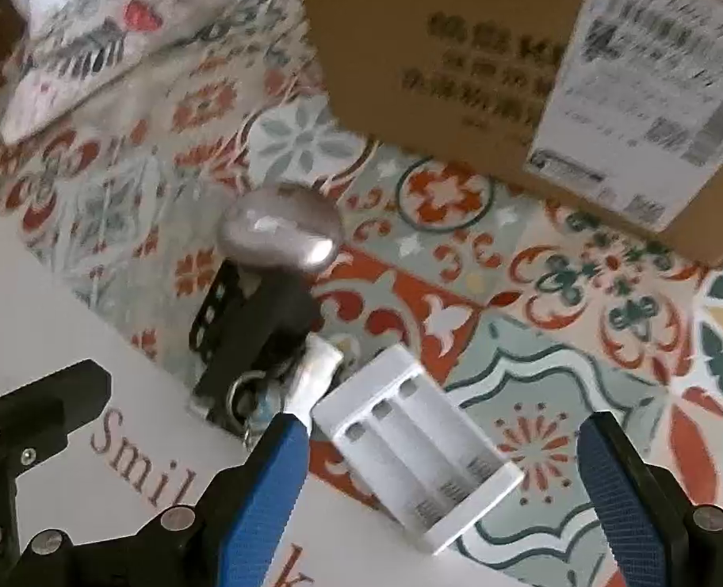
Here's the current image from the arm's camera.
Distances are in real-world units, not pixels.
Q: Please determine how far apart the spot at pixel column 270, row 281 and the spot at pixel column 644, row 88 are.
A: Approx. 16.8cm.
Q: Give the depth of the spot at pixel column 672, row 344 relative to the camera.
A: Approx. 19.1cm.
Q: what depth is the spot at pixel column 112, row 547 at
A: Approx. 7.6cm.
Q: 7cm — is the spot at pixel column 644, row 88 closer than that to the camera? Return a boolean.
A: False
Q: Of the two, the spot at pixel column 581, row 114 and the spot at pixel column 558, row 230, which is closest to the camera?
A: The spot at pixel column 581, row 114.
